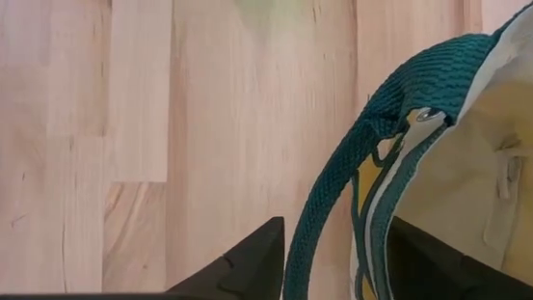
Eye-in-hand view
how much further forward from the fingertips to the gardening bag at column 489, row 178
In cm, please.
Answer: approximately 10.4 centimetres
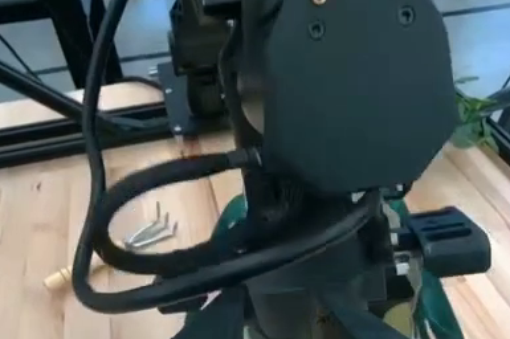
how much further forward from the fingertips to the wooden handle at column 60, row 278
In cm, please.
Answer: approximately 30.9 centimetres
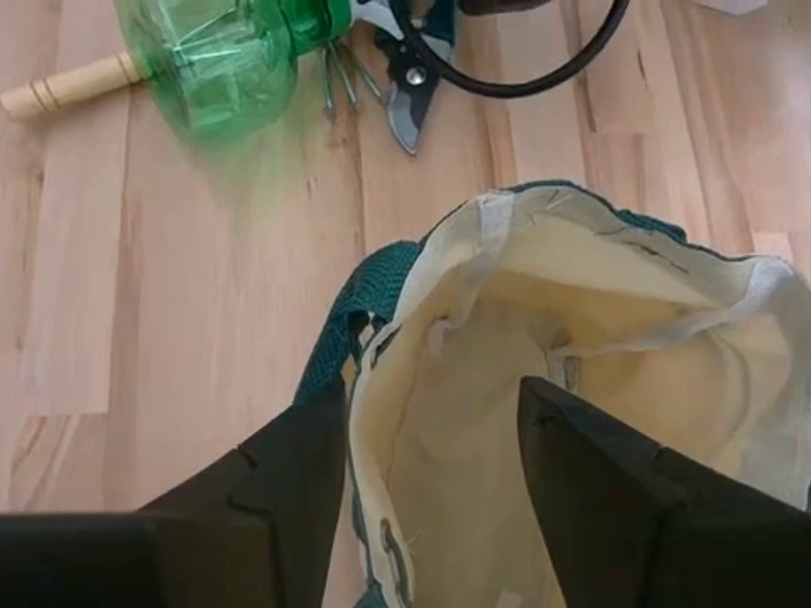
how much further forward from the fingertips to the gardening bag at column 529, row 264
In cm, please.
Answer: approximately 9.1 centimetres
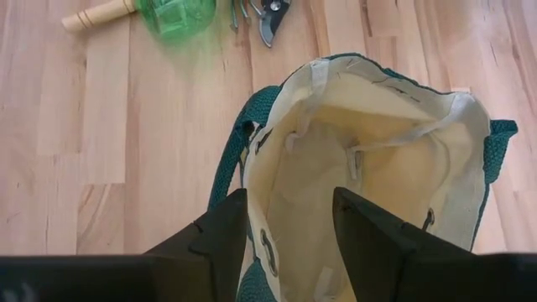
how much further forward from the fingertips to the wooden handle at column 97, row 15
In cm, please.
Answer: approximately 23.4 centimetres
